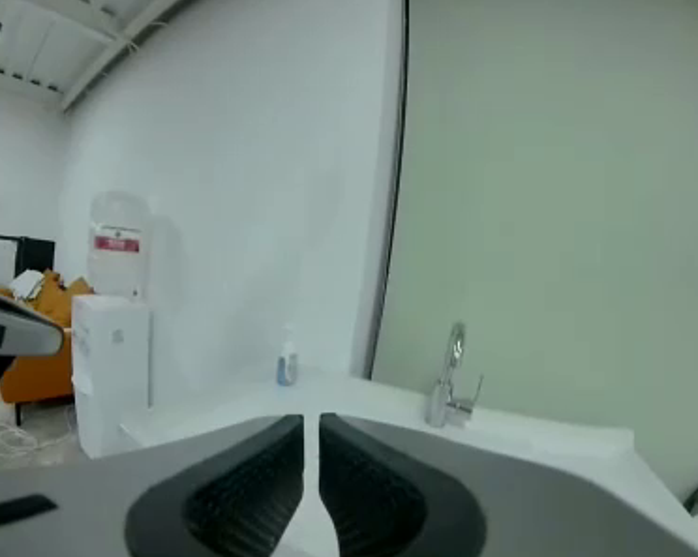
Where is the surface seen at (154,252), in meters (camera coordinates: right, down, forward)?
(-0.932, -0.131, 1.175)

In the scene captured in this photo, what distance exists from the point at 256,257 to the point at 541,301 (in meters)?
0.87

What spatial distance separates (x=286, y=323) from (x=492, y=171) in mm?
771

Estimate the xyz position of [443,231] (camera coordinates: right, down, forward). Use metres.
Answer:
(0.282, -0.138, 0.832)

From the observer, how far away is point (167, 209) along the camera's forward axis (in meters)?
1.14

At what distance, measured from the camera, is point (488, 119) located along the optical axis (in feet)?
2.57

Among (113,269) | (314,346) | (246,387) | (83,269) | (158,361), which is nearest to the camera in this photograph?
(246,387)

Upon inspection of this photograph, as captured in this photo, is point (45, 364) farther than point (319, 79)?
Yes

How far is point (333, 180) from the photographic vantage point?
818mm

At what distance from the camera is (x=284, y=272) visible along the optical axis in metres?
0.87

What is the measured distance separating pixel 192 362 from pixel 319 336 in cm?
63.0

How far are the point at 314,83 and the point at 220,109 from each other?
1.534 ft

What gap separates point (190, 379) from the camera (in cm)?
104.3

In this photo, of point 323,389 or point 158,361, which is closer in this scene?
point 323,389

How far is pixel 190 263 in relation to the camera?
1058 millimetres

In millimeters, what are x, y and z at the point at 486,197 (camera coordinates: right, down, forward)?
(404, -232, 788)

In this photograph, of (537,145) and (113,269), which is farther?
(113,269)

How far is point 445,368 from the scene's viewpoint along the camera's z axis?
0.62 m

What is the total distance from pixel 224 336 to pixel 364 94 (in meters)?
0.95

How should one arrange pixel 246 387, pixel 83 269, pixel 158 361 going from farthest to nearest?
pixel 83 269, pixel 158 361, pixel 246 387

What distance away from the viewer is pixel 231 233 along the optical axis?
0.97 meters

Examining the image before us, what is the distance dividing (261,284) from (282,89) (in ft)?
2.35

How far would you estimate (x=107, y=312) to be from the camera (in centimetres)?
93.5
